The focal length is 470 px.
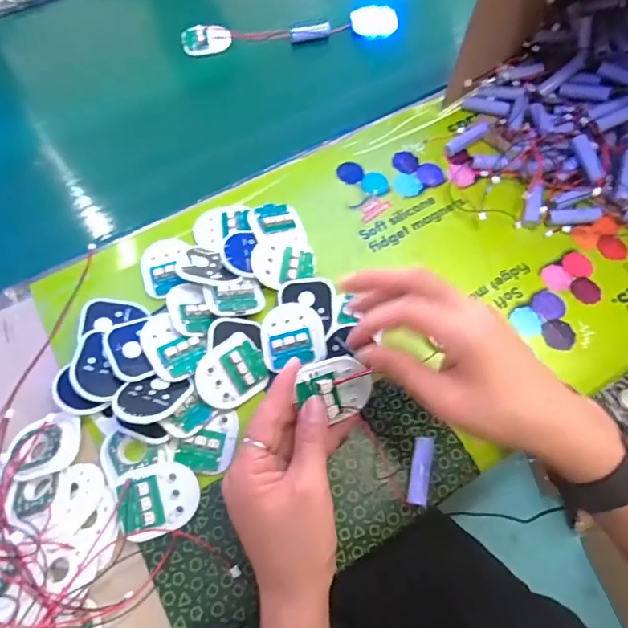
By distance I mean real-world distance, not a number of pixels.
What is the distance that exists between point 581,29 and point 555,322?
0.328 meters

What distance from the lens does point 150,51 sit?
104.2 centimetres

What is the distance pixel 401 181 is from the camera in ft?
1.588

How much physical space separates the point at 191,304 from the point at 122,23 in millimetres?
914

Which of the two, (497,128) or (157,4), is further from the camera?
(157,4)

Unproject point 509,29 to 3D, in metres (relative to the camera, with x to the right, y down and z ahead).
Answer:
(0.206, -0.300, 0.496)

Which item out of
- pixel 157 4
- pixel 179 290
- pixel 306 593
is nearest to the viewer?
pixel 306 593

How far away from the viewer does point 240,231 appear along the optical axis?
0.438 metres

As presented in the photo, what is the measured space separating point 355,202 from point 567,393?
0.270 meters

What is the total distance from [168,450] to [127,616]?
11.1 cm

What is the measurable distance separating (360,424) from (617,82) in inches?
17.34

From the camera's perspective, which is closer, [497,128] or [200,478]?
[200,478]

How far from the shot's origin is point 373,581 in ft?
1.501

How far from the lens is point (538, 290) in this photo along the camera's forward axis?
43.7 centimetres

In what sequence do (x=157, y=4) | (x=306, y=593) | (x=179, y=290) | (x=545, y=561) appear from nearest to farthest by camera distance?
(x=306, y=593) → (x=179, y=290) → (x=545, y=561) → (x=157, y=4)

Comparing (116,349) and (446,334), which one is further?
(116,349)

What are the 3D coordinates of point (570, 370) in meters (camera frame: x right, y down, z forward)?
(0.218, 0.048, 0.400)

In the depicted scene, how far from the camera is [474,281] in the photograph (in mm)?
443

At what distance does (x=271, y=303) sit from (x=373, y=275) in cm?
12.6

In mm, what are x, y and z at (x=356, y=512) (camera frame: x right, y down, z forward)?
(32, 148, 352)

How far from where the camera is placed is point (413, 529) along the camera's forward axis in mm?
473

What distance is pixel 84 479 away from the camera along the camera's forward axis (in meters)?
0.350

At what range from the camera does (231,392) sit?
1.232 feet
